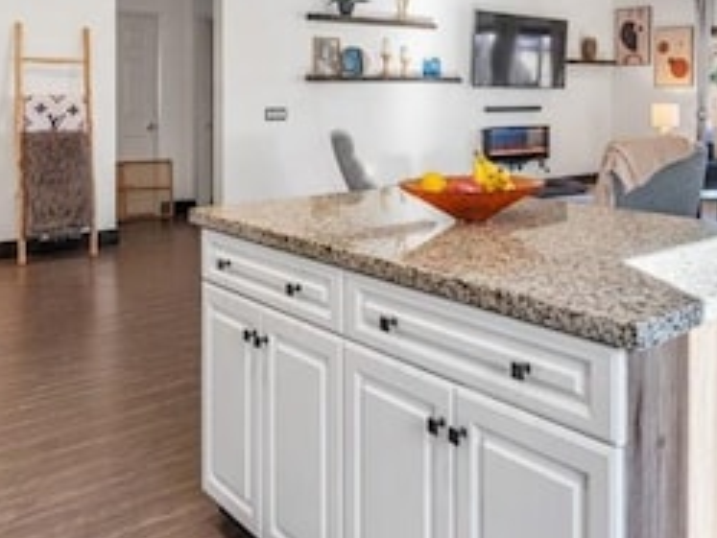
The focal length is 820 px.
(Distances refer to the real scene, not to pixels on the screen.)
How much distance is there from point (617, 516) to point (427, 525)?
513mm

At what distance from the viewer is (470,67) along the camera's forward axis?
9.35 meters

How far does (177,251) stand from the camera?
23.4ft

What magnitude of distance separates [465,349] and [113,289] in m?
4.63

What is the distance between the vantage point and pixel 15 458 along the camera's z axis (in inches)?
131

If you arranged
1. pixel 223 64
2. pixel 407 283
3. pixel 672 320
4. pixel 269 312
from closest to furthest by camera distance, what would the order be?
pixel 672 320 → pixel 407 283 → pixel 269 312 → pixel 223 64

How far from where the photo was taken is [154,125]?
8976mm

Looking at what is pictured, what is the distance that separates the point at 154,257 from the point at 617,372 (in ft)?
19.7

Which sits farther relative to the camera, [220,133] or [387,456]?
[220,133]

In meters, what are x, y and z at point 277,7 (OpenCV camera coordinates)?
(-0.74, -2.52, 7.97)

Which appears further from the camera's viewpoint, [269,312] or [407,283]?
[269,312]

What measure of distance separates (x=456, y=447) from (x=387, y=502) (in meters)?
0.30

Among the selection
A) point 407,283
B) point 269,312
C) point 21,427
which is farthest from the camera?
point 21,427

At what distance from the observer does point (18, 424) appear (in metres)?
3.65

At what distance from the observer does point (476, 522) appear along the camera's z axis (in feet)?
5.25

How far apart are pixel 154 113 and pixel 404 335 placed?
7.72 metres

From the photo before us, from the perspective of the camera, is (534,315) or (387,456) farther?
(387,456)

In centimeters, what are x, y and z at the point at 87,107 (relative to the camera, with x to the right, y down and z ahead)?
(-207, -133, 712)

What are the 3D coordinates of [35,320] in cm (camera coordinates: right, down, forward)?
(-169, 23, 519)

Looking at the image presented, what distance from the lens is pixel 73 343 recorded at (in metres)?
4.69

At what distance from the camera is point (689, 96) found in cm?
981

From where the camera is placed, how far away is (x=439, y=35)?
9.11 meters

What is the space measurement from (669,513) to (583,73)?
10.0 meters
